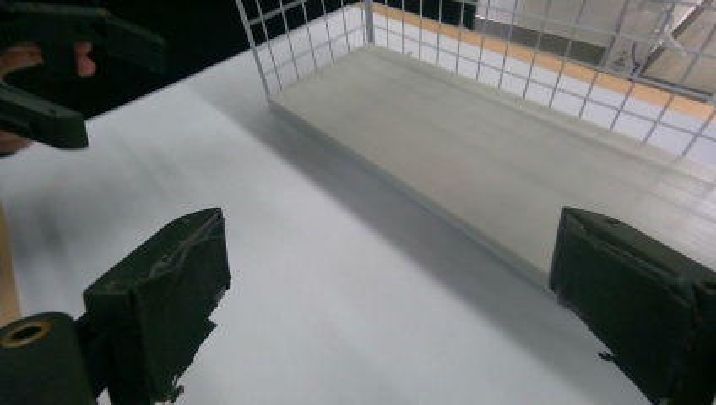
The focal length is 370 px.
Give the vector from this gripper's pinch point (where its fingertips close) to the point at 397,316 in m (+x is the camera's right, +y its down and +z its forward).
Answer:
(0.016, 0.065, 0.116)

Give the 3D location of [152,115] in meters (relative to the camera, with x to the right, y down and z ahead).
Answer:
(-0.233, -0.099, 0.416)

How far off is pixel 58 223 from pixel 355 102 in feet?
0.94

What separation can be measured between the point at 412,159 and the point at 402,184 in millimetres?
28

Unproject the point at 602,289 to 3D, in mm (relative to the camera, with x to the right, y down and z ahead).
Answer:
(51, 18, 76)

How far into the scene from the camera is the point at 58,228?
12.34 inches

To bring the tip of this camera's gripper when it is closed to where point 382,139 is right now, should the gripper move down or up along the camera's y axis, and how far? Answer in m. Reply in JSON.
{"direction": "up", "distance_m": 0.061}

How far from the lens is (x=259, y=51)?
0.49 m

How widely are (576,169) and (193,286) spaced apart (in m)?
0.28

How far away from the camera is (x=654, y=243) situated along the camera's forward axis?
2.84 inches

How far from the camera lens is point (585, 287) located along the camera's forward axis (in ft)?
0.27

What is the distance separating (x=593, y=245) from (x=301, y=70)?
421 mm

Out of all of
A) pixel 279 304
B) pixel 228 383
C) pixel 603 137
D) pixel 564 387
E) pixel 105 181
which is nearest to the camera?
pixel 564 387

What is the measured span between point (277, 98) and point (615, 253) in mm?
359

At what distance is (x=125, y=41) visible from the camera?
24.6 cm

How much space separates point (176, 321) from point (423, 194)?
0.22m

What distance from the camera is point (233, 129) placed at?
1.245 ft

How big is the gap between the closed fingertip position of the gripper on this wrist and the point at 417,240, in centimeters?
15.7

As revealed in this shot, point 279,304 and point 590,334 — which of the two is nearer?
point 590,334

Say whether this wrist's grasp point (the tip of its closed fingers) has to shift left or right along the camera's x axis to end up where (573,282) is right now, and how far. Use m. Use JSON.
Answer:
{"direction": "right", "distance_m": 0.041}

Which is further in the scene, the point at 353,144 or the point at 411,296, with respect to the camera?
the point at 353,144

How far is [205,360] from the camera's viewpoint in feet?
0.74

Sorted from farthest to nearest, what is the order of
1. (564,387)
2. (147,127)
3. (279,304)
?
(147,127), (279,304), (564,387)

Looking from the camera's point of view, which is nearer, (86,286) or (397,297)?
(397,297)

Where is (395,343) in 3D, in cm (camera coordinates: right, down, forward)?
(2.3, 8.4, 21.7)

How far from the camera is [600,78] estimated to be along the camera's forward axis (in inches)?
14.22

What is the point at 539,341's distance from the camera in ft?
0.68
